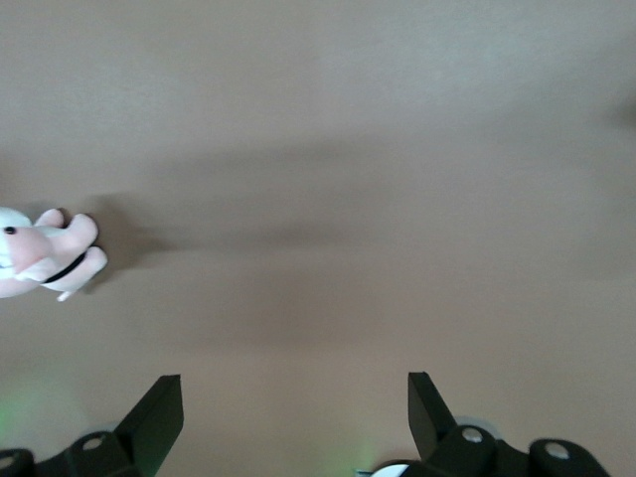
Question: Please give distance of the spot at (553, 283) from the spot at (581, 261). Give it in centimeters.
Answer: 4 cm

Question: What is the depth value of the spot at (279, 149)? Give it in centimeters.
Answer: 51 cm

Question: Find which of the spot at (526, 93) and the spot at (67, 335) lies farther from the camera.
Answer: the spot at (67, 335)

